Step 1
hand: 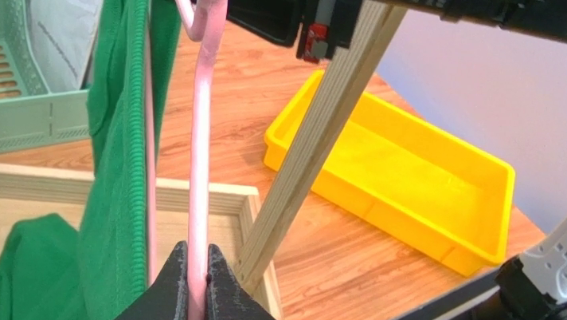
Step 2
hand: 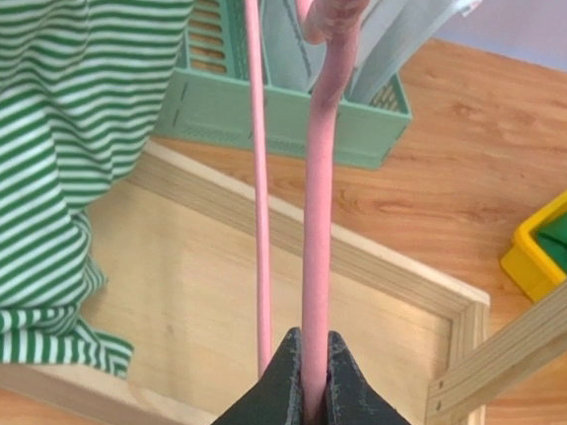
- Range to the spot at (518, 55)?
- About 1.053 m.
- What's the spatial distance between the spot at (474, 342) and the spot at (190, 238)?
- About 0.284 m.
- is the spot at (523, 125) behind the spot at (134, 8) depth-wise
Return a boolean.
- True
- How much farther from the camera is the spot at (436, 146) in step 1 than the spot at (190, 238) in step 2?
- 0.341 m.
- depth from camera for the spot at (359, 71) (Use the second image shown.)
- About 0.717 m.
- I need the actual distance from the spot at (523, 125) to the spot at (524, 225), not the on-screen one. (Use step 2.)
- About 0.291 m.
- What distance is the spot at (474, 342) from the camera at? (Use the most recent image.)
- About 0.587 m.
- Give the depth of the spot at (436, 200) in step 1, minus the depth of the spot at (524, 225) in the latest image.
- 0.190 m.
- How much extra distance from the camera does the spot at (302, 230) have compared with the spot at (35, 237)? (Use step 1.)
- About 0.209 m.
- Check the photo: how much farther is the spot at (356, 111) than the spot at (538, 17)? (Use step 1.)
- About 0.747 m.
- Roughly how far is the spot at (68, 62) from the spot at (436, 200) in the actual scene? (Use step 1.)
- About 0.611 m.
